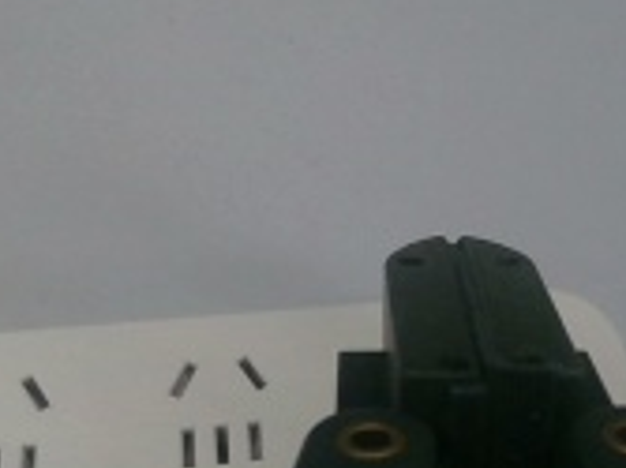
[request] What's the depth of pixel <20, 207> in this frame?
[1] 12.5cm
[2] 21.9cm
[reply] 2
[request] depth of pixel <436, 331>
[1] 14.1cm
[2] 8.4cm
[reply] 2
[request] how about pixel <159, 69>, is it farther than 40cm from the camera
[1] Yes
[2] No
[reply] 2
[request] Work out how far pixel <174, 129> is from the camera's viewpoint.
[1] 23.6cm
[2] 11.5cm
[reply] 1
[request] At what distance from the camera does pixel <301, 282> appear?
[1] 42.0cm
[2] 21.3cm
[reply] 2
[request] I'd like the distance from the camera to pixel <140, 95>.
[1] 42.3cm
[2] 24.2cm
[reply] 2
